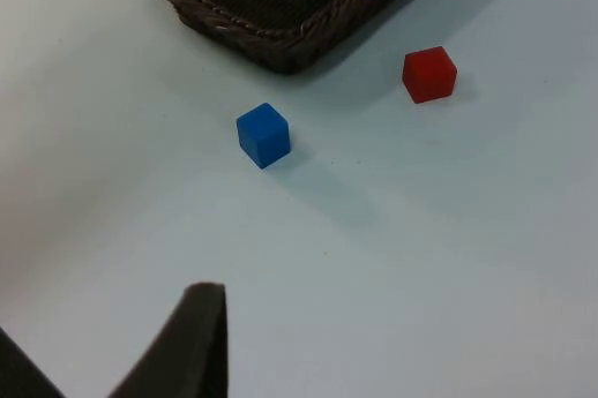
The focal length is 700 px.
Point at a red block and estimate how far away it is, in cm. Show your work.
Location: (431, 72)
Edge pixels: (403, 80), (456, 68)
Apparent size = √((456 − 403)² + (80 − 68)²) = 54 px
True size ≈ 4.0 cm
Distance from the camera = focal length × true size / apparent size = 700 × 4.0 / 54 = 51.9 cm
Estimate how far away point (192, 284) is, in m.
0.444
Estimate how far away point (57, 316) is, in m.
0.435
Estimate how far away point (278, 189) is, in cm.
48.9
